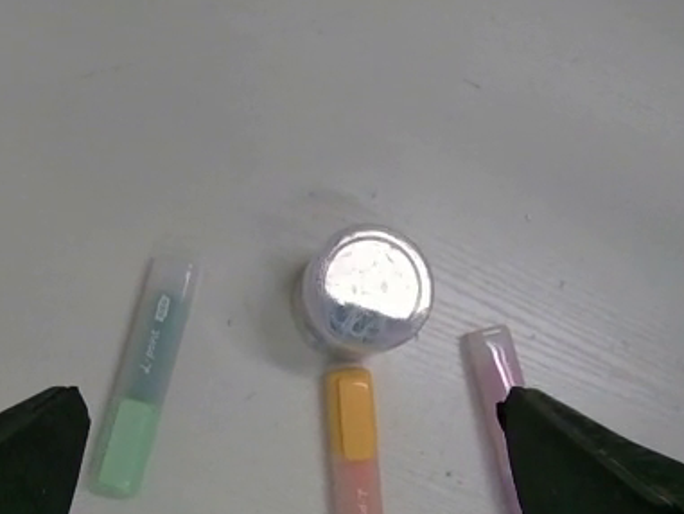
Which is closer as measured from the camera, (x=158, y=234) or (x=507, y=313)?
(x=158, y=234)

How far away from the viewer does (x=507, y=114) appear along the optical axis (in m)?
0.408

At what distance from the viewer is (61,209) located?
348mm

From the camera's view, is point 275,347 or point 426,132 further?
point 426,132

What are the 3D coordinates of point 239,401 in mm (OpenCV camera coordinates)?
(-51, 72, 345)

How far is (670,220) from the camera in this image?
415 mm

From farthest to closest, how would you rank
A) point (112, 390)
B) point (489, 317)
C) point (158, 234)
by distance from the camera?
point (489, 317) > point (158, 234) > point (112, 390)

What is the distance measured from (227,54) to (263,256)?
111 mm

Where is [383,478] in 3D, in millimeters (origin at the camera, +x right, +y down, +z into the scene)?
(21, 113, 350)

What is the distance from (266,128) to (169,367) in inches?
5.32

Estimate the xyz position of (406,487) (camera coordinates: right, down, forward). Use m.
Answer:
(0.033, 0.118, 0.351)

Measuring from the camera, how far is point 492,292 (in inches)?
15.10

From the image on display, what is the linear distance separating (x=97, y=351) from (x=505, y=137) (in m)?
0.248

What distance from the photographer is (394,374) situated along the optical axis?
1.195 feet

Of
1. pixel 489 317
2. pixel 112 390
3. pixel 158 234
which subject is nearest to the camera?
pixel 112 390

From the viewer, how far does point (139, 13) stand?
37.9 centimetres

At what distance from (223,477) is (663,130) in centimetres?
32.0

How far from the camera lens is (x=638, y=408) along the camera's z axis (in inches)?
15.18

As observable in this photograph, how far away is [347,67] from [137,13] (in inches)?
4.51

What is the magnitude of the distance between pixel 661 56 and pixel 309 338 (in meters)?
0.275

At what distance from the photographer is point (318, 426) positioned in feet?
1.146

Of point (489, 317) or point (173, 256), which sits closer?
point (173, 256)

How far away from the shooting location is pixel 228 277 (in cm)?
35.7
